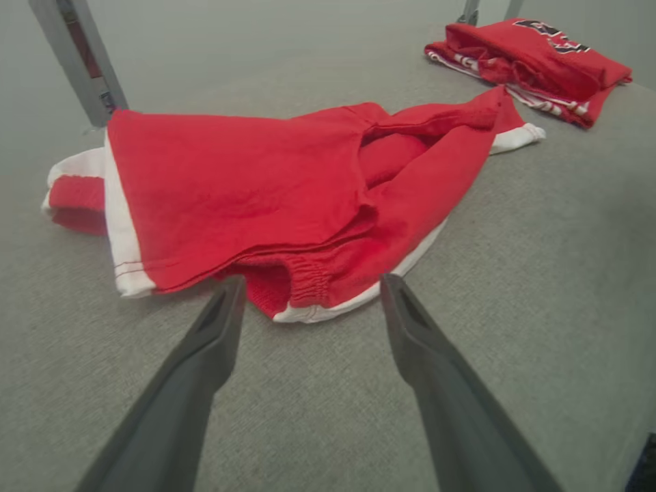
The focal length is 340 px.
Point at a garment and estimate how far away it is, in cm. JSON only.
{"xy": [517, 52], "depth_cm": 33.4}
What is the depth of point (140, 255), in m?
0.171
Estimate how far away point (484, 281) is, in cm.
20.8
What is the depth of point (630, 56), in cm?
75.2
